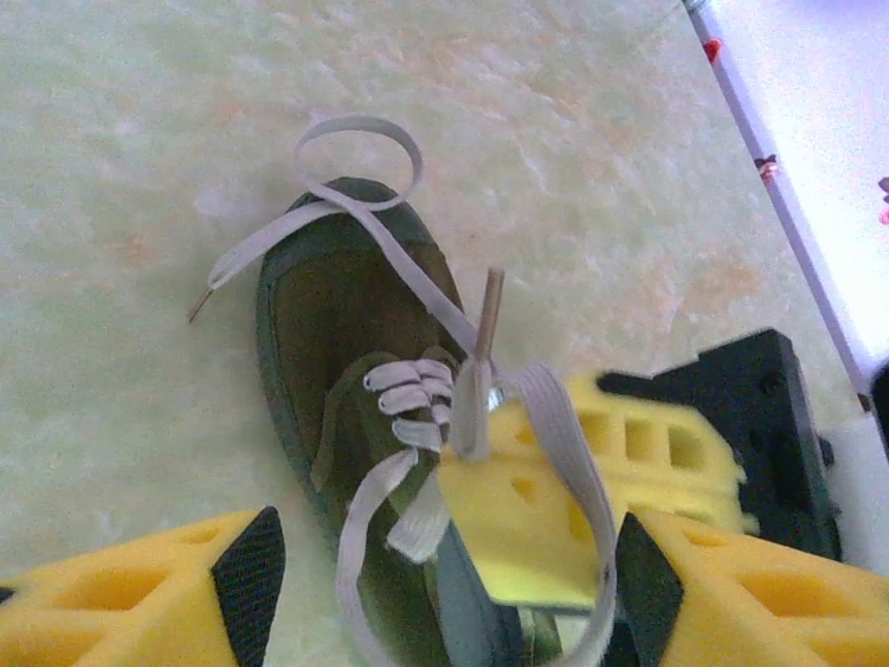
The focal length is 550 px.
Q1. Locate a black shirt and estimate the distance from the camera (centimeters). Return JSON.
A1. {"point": null, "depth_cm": null}

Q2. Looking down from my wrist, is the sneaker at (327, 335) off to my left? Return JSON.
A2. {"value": true}

